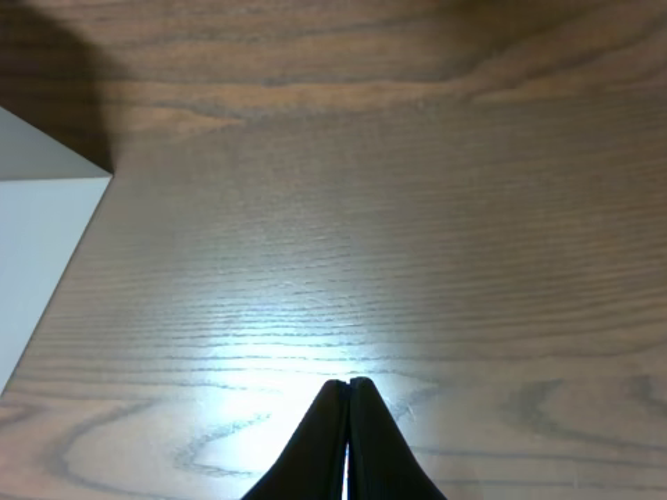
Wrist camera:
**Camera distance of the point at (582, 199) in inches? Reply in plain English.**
The point at (582, 199) appears at a camera distance of 10.6 inches.

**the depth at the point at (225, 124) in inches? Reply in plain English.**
Looking through the camera, the point at (225, 124) is about 10.9 inches away.

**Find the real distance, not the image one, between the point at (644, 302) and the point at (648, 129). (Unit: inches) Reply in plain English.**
distance from the point at (644, 302) to the point at (648, 129) is roughly 4.2 inches

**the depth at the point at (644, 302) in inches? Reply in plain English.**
The distance from the camera to the point at (644, 302) is 10.9 inches.

